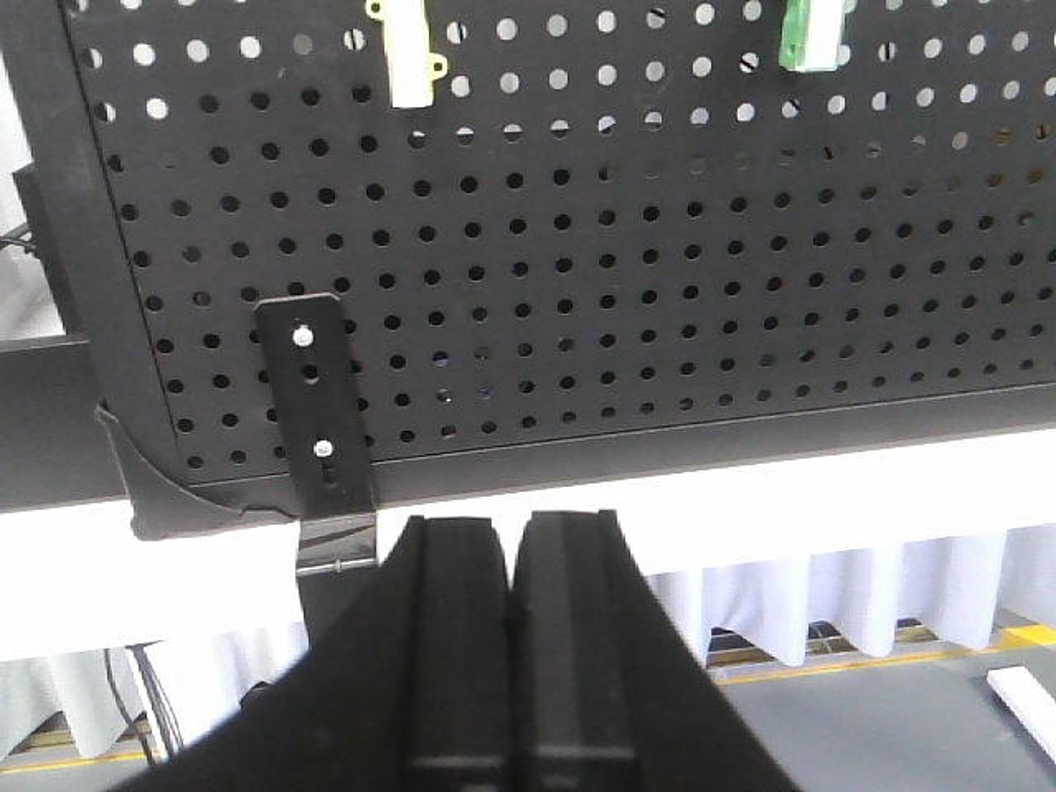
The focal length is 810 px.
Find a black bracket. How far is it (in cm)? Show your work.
Pixel: (320, 405)
Edge pixels: (296, 297), (344, 568)
Span in the image = sqrt((344 - 296)^2 + (568 - 297)^2) = 275 px
Actual span: about 10.1 cm
Depth = focal length * actual span / span in the image = 810 * 10.1 / 275 = 29.7 cm
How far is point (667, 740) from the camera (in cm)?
6.8
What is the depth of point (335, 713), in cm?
6.9
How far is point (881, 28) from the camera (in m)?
0.274
